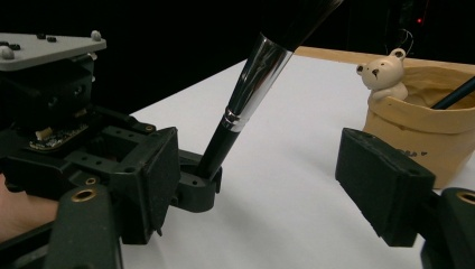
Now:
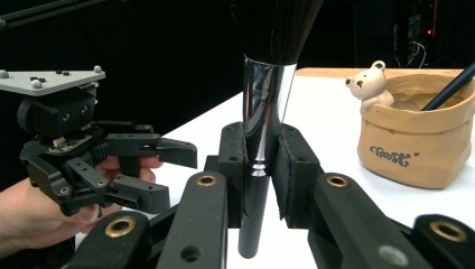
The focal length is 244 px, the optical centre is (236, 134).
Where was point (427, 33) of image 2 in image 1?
[417, 21]
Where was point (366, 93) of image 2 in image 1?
[380, 84]
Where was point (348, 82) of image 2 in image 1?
[361, 69]
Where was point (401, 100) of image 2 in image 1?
[410, 93]
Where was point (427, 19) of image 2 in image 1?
[419, 7]
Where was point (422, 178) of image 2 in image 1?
hidden
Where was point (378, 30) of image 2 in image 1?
[371, 14]
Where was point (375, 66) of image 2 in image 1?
[394, 54]
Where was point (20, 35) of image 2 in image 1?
out of view
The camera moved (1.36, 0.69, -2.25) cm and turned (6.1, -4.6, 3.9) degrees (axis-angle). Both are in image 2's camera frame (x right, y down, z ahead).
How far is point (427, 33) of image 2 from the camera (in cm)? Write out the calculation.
Same point in image 1: (417, 21)
Lens distortion: small
Without the rotation = (417, 21) rotated by (-6.1, 4.6, -3.9) degrees = (432, 33)
Parallax in x = 432 - 427 = 5 px, too small to triangulate
Depth: about 156.0 cm
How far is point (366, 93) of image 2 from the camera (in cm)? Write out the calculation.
Same point in image 1: (380, 84)
Lens distortion: small
Without the rotation = (380, 84) rotated by (-6.1, 4.6, -3.9) degrees = (402, 98)
Parallax in x = 402 - 366 = 36 px
Pixels from centre = 402 - 236 = 166 px
Depth = (focal length * move right - pixels from centre * move ahead) / parallax = (244 * 1.36 - 166 * (-2.25)) / 36 = (331.84 - (-373.5)) / 36 = 705.34 / 36 = 19.6 cm
